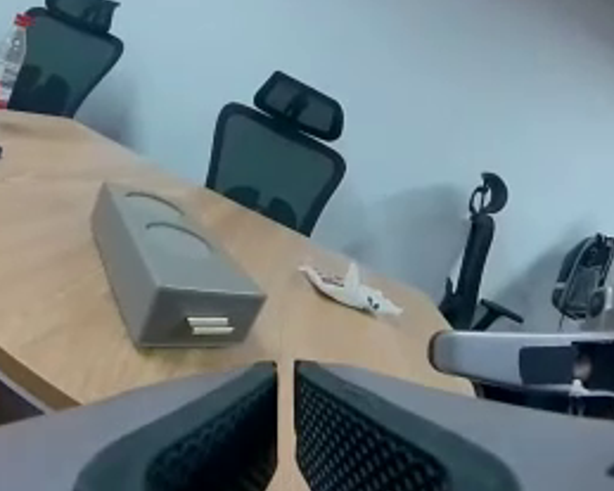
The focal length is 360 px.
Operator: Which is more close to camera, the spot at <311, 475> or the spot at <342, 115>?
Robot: the spot at <311, 475>
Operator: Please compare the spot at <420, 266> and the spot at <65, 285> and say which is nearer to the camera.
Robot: the spot at <65, 285>
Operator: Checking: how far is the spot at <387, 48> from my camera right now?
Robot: about 1.57 m
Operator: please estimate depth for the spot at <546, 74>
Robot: about 1.58 m
